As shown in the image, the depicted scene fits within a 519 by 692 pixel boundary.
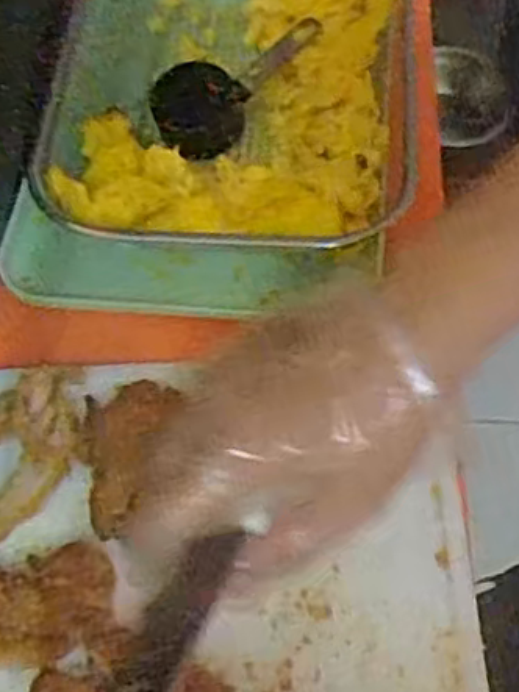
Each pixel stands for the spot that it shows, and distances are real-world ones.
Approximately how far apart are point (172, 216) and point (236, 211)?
0.035 meters

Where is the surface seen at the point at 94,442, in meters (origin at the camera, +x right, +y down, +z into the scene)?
(-0.080, 0.048, 0.491)

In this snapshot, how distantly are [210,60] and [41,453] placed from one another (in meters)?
0.309

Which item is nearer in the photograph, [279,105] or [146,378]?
[146,378]

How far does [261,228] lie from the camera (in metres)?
0.523

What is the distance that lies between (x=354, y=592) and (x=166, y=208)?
0.233 meters

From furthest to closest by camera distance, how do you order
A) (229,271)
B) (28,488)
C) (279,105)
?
1. (279,105)
2. (229,271)
3. (28,488)

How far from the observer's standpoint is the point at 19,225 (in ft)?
1.886

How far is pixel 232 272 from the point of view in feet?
1.881

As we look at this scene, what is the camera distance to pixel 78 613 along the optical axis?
0.444 m

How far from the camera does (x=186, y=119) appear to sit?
2.055 feet

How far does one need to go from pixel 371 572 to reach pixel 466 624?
51mm

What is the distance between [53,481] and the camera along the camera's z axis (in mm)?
483

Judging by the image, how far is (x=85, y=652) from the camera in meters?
0.436

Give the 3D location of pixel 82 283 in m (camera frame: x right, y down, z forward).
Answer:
(-0.103, -0.037, 0.585)

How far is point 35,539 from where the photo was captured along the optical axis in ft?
1.537

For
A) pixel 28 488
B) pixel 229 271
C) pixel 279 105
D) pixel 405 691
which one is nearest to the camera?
pixel 405 691

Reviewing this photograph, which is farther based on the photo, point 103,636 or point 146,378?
point 146,378

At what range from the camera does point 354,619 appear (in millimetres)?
448

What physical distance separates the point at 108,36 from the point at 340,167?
8.05 inches

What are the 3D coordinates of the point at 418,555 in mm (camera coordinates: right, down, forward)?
(77, 101, 464)

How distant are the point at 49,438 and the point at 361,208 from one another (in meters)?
0.209

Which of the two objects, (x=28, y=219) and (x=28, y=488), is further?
(x=28, y=219)
